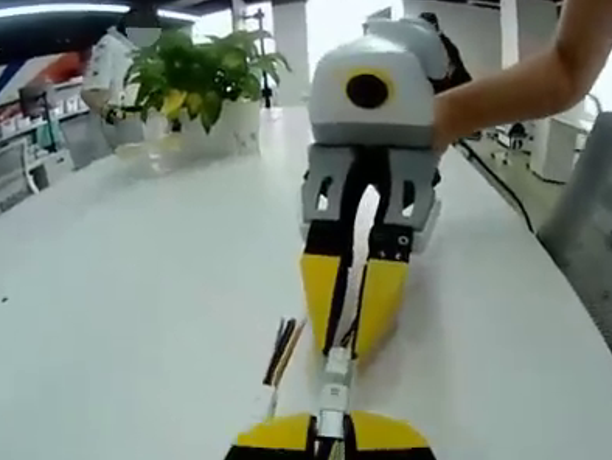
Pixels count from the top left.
Say which is more distant from the camera: the point at (170, 397) or the point at (101, 350). Answer: The point at (101, 350)
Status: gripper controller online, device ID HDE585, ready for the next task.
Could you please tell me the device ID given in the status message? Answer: The device ID is HDE585.
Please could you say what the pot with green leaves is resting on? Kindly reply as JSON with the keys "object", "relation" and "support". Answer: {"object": "potted plant", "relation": "on", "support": "white table"}
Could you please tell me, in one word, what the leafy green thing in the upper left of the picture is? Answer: Plant
Does the camera see the table near (73, 342) from a shorter distance than the point at (432, 224)? Yes or no? Answer: No
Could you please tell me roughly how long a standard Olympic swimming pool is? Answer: 50 metres
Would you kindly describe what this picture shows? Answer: A gripper with yellow-tipped fingers and another yellow-tipped gripper meet at a small pale connector with wires above a white table in an office-like room.
